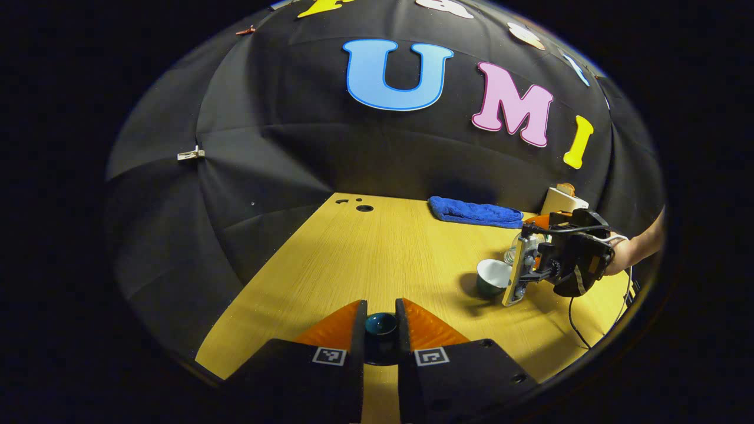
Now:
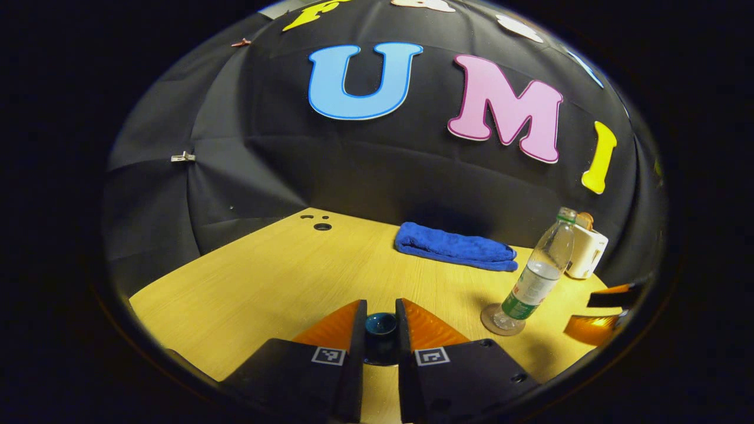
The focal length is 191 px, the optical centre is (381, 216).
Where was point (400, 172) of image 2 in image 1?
[431, 156]
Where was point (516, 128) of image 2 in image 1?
[519, 121]
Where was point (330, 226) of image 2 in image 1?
[370, 207]
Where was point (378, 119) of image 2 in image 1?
[417, 111]
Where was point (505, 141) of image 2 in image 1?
[511, 131]
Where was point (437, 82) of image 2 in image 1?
[462, 82]
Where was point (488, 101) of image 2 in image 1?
[500, 101]
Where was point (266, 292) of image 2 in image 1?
[375, 272]
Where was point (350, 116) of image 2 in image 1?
[392, 107]
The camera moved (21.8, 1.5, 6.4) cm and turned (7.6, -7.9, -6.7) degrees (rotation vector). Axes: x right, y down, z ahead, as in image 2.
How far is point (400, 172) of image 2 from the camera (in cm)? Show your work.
In image 1: (431, 156)
Lens distortion: too large to triangulate
Estimated depth ≈ 52.8 cm
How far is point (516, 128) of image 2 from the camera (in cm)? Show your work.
In image 1: (519, 121)
Lens distortion: too large to triangulate
Estimated depth ≈ 36.6 cm
